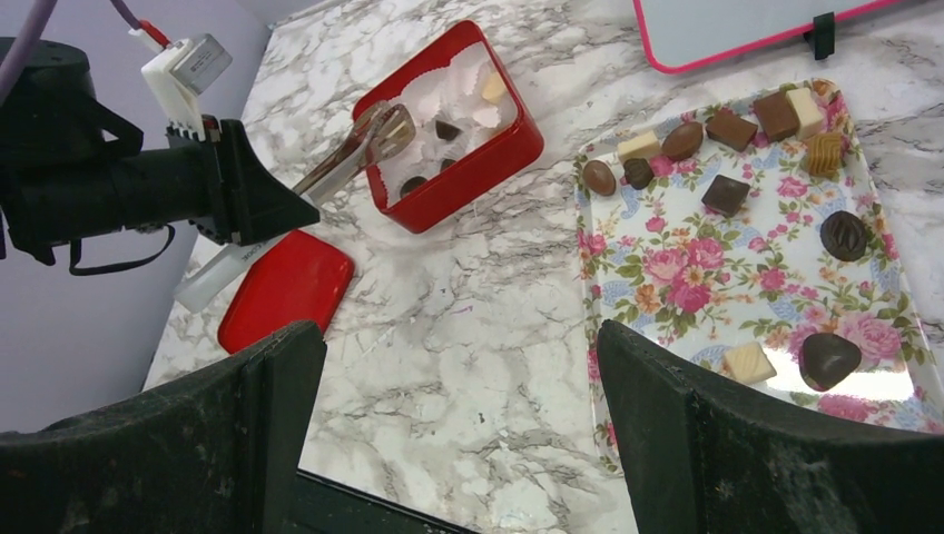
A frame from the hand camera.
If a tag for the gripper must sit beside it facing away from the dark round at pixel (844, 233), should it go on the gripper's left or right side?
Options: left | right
left
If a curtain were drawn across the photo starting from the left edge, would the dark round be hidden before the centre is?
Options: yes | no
no
